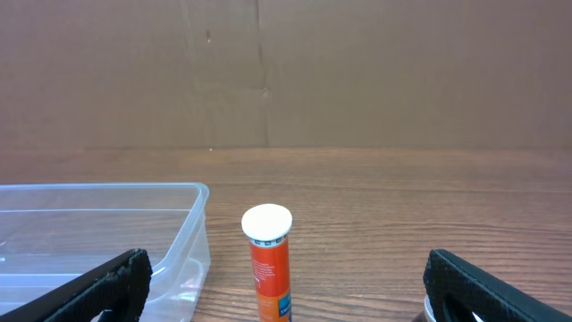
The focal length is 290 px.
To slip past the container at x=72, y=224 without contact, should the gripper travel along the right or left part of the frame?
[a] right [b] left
a
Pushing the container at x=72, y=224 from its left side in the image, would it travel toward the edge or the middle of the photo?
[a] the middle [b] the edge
a
